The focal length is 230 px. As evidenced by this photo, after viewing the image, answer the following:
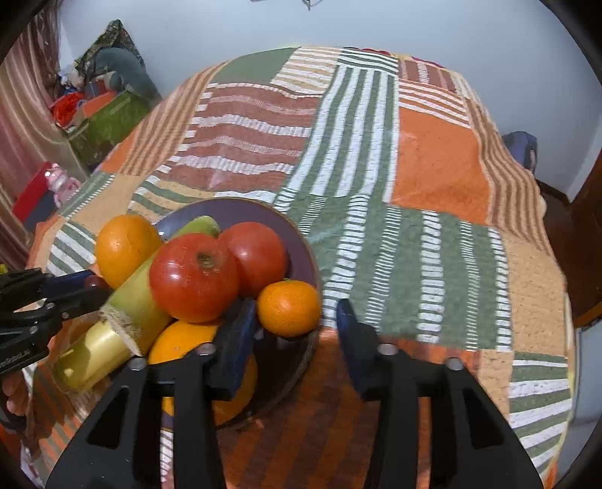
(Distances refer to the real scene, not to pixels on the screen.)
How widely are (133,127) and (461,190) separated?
62.26 inches

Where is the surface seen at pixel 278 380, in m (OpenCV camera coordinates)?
(-0.009, 0.072, 0.114)

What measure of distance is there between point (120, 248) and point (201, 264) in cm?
8.8

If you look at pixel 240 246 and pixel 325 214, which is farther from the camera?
pixel 325 214

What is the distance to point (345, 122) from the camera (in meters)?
0.253

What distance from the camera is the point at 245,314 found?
0.329ft

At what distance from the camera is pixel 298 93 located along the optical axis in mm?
287

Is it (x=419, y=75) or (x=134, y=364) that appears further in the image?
(x=419, y=75)

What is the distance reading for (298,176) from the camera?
0.234 m

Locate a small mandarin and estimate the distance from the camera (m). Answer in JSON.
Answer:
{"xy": [289, 309], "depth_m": 0.110}

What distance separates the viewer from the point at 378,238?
166 millimetres

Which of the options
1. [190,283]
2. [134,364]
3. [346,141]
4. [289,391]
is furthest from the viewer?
[346,141]

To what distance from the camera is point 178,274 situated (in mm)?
93

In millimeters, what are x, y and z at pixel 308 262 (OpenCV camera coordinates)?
(9, 9, 152)

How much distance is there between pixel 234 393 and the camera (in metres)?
0.064

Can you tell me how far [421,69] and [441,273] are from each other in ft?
1.334

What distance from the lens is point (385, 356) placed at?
6.8 cm

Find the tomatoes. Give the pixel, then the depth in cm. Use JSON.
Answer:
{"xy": [196, 276], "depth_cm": 9.4}

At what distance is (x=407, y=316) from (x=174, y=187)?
27.8 centimetres
